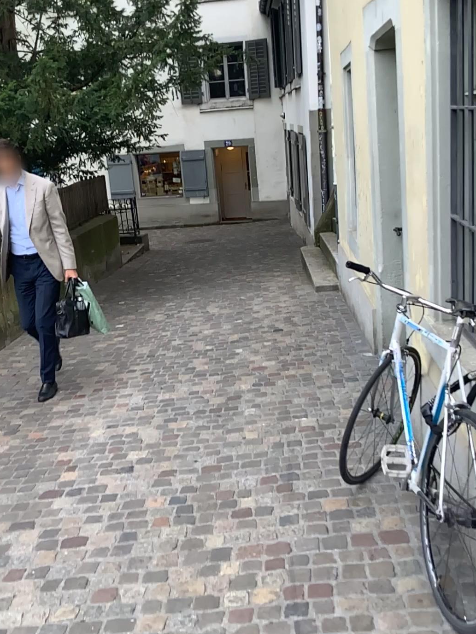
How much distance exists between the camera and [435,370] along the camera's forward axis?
10.9 feet

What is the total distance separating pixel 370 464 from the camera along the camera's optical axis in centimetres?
349

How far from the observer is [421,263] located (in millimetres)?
3342

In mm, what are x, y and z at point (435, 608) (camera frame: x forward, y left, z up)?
(2396, -642, -948)

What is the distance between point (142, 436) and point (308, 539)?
5.41 ft

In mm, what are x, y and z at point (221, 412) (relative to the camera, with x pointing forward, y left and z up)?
(4560, 101, -591)

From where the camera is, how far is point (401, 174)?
11.9 ft

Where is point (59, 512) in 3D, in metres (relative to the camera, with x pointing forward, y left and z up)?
(3.46, 0.84, -0.91)

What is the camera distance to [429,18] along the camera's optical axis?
115 inches

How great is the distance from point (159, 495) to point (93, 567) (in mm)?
615

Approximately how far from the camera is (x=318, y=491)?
3316 mm

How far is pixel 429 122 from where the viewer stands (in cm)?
309

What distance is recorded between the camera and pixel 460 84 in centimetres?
267

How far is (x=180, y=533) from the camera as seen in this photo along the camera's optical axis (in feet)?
10.2
